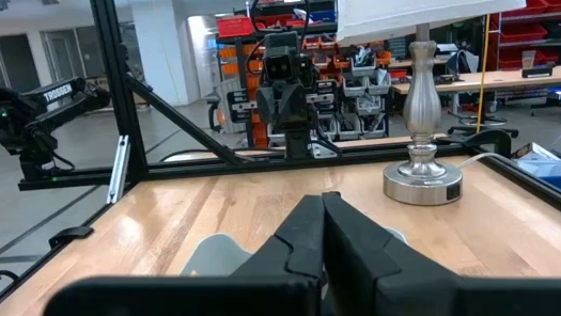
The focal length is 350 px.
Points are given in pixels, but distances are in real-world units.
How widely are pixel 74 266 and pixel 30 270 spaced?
0.193ft

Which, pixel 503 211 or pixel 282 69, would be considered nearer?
pixel 503 211

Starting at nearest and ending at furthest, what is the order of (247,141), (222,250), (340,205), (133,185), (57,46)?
(340,205), (222,250), (133,185), (247,141), (57,46)

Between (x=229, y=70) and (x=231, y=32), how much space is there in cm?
29.6

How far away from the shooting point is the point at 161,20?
4.99 m

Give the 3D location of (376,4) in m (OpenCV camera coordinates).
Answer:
(0.124, -0.197, 0.434)

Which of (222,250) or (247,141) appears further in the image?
(247,141)

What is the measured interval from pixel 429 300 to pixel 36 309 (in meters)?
0.48

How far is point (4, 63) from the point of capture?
4843 millimetres

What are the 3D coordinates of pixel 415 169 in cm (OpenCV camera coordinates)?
(22.0, 1.8, 56.1)

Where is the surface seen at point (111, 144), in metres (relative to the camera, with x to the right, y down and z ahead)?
(-1.806, -0.145, 3.716)

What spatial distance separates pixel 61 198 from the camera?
296.6 cm

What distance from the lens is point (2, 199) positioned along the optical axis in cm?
306.7

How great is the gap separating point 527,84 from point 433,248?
219.1 cm

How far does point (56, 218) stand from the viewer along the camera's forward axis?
2607 millimetres

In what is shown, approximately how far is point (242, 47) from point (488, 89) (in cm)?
161.0

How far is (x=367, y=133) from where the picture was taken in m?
2.14

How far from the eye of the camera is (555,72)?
221.5 centimetres

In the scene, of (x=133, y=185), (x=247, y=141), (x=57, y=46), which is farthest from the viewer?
(x=57, y=46)

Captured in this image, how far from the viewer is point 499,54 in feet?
10.57

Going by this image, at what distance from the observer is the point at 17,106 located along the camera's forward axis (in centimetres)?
72.5

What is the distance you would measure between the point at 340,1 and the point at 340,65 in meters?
1.69
